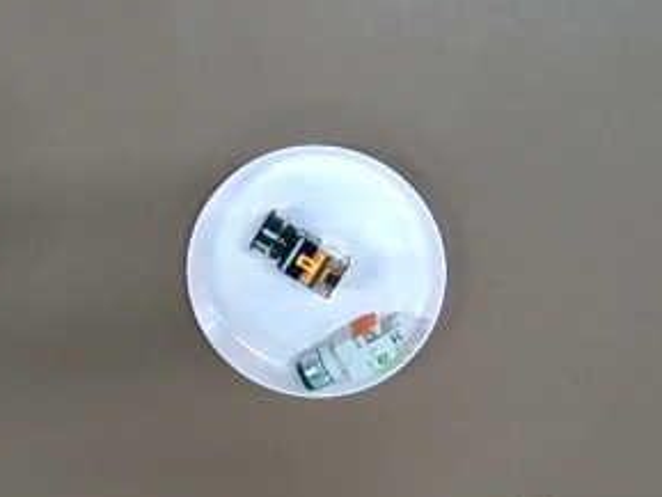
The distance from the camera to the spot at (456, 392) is 66.8 centimeters.
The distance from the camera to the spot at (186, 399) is 67.6 centimeters.
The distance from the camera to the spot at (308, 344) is 65.9 centimeters.
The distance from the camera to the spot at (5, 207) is 64.8 centimeters.
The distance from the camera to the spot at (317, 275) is 61.5 centimeters.
